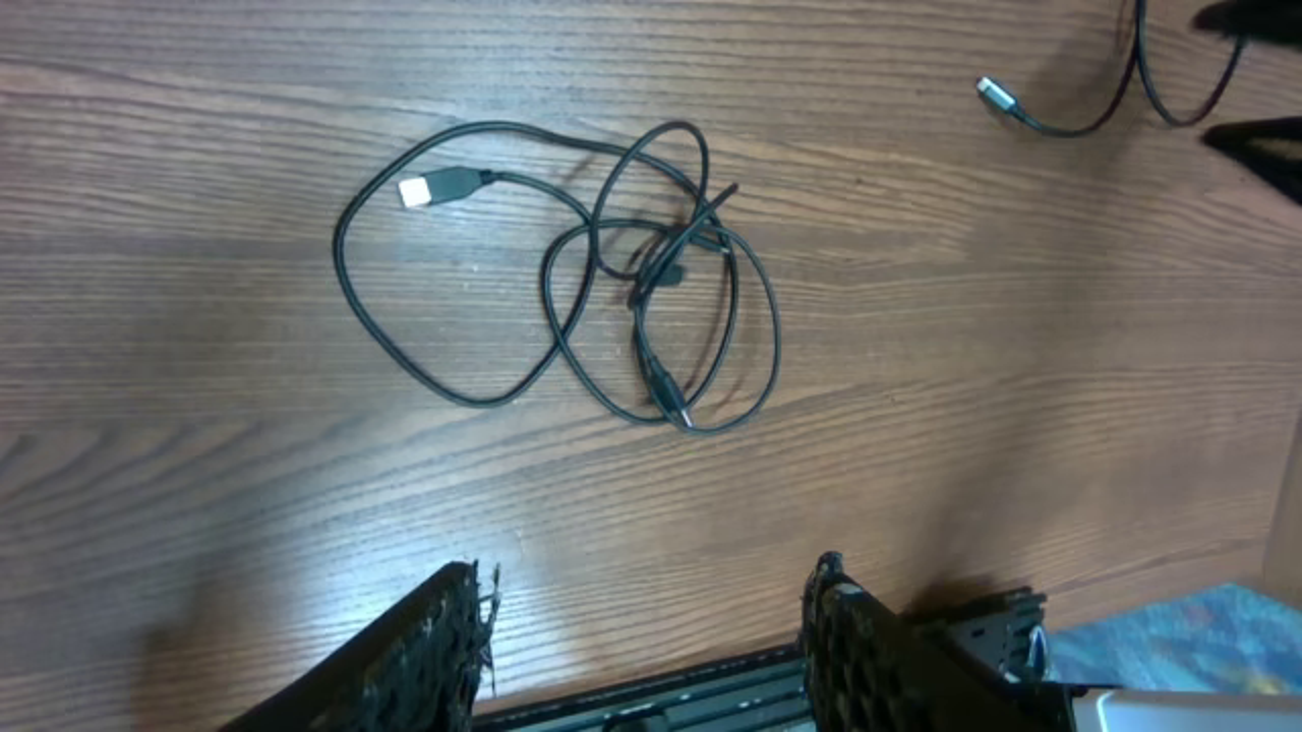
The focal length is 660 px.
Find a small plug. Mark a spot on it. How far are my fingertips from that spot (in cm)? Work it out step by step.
Where the fingertips would meet: pixel (646, 601), depth ≈ 9.5 cm
Small plug: pixel (450, 184), depth ≈ 33.8 cm
Ahead = object depth − fingertip depth = 33.8 − 9.5 = 24.3 cm
Right of the fingertips ≈ -10.3 cm
Down from the fingertips ≈ -12.8 cm
Distance = √(ahead² + right² + down²) = √(24.3² + (-10.3)² + (-12.8)²) = 29.3 cm
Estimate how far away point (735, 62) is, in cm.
39.6
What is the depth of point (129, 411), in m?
0.314
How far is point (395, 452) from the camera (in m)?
0.367
